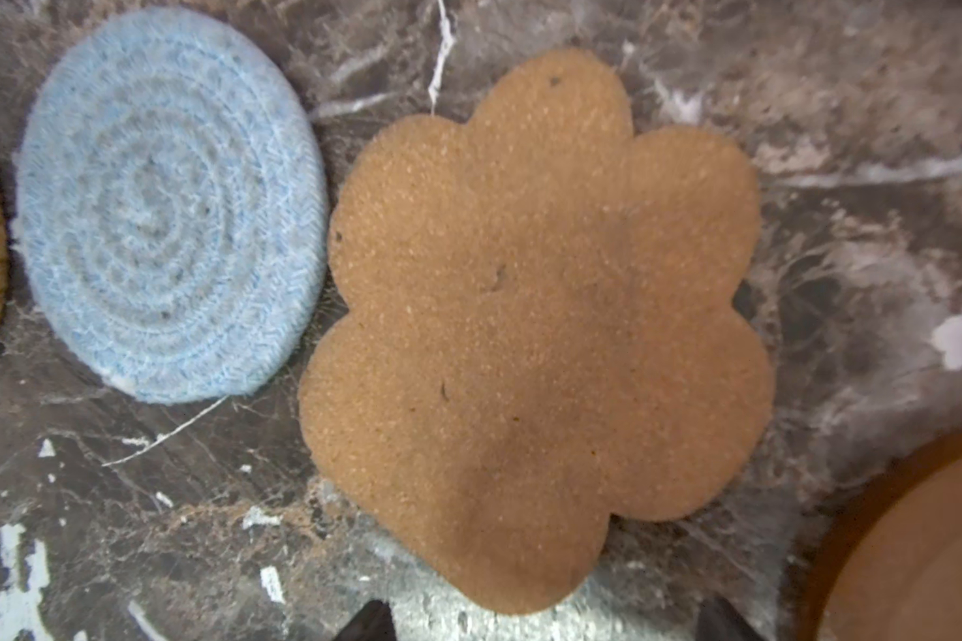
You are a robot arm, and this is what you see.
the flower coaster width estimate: 0.119 m
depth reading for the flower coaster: 0.107 m
